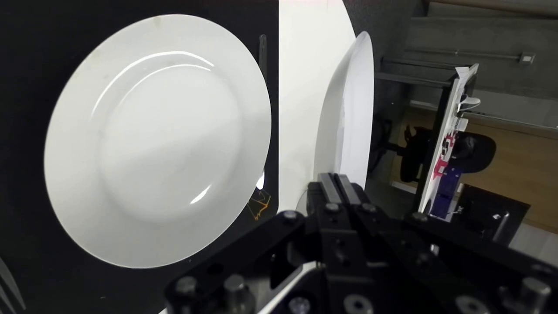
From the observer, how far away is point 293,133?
1.565ft

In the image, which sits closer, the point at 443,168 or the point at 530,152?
the point at 443,168

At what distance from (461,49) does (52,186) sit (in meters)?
3.308

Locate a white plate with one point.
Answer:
[351, 114]

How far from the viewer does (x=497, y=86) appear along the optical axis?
268.1 cm

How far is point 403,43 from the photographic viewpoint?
2932mm

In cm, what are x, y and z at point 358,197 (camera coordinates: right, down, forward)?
(4.2, 2.0, 14.7)

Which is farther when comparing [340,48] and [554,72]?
[554,72]

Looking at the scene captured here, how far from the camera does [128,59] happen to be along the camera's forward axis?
23.0 cm

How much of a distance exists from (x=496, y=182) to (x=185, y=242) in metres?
3.854

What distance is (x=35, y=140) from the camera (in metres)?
0.211

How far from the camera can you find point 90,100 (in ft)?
0.709

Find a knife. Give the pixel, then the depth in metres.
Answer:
(262,54), 0.366 metres

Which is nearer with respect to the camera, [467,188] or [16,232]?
[16,232]

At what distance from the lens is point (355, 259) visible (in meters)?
0.088

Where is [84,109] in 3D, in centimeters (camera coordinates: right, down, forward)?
(-13.7, -3.4, 21.5)

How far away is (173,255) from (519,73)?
324.8 centimetres

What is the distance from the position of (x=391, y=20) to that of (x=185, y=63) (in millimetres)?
2725

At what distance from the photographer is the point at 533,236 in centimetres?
338.4
